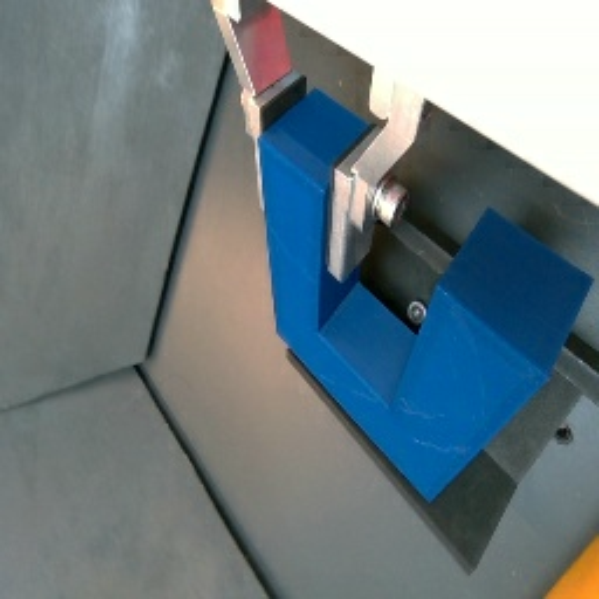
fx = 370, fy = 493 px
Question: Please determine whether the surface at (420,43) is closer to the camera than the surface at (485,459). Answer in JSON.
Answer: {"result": true}

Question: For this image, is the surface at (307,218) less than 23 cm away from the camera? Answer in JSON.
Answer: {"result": true}

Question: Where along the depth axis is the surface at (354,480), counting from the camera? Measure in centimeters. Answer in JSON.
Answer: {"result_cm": 23.2}

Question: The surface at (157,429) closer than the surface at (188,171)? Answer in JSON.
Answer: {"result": false}

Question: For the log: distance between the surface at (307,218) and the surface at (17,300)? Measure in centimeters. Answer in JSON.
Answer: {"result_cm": 31.9}

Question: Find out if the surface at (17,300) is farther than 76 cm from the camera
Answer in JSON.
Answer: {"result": false}

